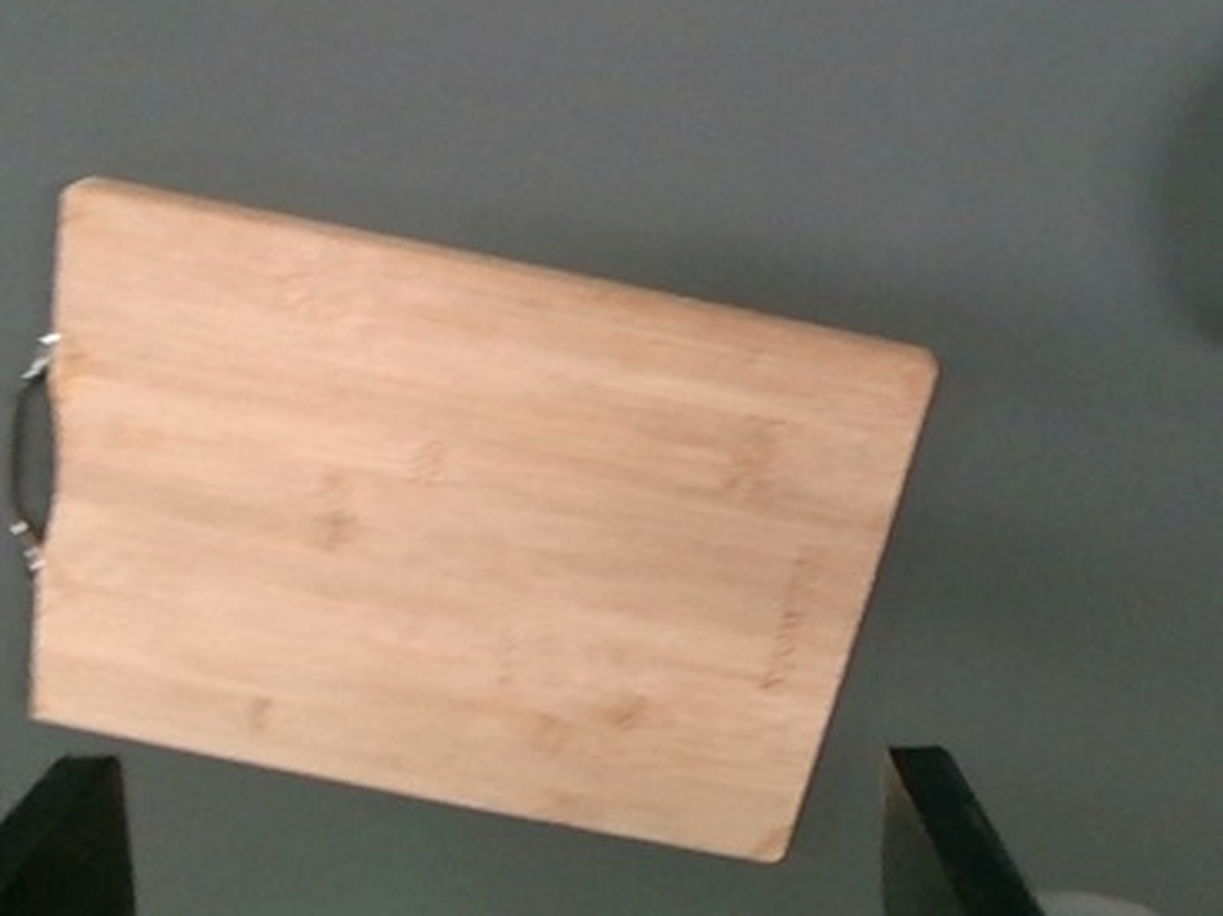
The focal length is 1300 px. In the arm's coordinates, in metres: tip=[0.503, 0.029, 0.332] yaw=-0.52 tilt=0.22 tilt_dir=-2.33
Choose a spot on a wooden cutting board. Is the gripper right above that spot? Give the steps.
Wooden cutting board: at (429, 523)
Spot straight below the gripper: (610, 237)
Offset right in the picture ≈ -0.074 m
Offset up in the picture ≈ -0.113 m
Picture right, in the arm's axes = (cos(yaw), sin(yaw)) = (cos(-0.52), sin(-0.52)) = (0.868, -0.497)
Picture up, in the arm's axes = (-sin(yaw), cos(yaw)) = (0.497, 0.868)
Move = offset right × picture right + offset up × picture up = -0.074 × (0.868, -0.497) + (-0.113) × (0.497, 0.868) = (-0.120, -0.061) m
Goal = tip + move = (0.503, 0.029) + (-0.120, -0.061) = (0.383, -0.032) m
Distance to move = √((-0.120)² + (-0.061)²) = 0.135 m
Lined up (within 0.02 m)? 0.135 ≥ 0.02, so no
